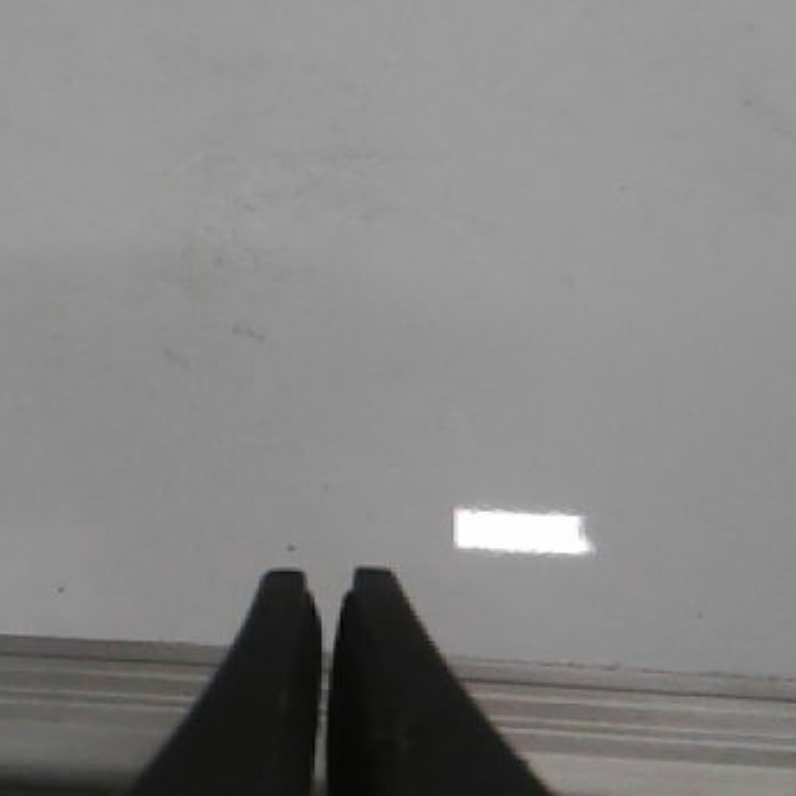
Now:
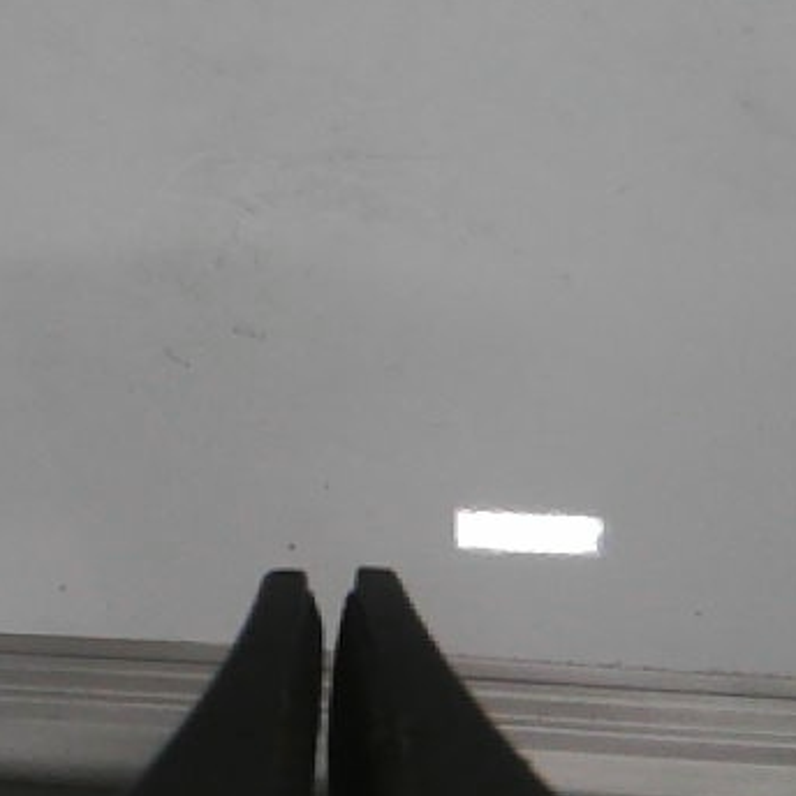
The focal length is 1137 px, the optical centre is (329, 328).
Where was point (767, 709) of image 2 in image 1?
[767, 711]
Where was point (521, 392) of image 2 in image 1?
[521, 392]
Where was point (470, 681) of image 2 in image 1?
[469, 683]
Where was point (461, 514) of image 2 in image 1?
[461, 515]
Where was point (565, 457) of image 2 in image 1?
[565, 458]
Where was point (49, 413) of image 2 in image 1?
[47, 413]
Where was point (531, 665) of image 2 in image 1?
[530, 666]
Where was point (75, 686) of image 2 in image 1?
[73, 687]
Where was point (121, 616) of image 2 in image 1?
[119, 617]
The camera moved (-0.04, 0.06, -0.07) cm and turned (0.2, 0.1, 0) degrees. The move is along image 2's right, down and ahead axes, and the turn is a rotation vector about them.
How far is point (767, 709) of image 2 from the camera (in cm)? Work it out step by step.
Match in image 1: (767, 711)
Lens distortion: small
Without the rotation = (767, 711) rotated by (-0.2, -0.1, 0) degrees = (765, 715)
Parallax in y = 715 - 709 = 6 px, too small to triangulate
Depth ≈ 17.3 cm
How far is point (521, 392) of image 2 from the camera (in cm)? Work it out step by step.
Match in image 1: (521, 392)
Lens distortion: small
Without the rotation = (521, 392) rotated by (-0.2, -0.1, 0) degrees = (519, 396)
Parallax in y = 396 - 392 = 4 px, too small to triangulate
Depth ≈ 17.8 cm
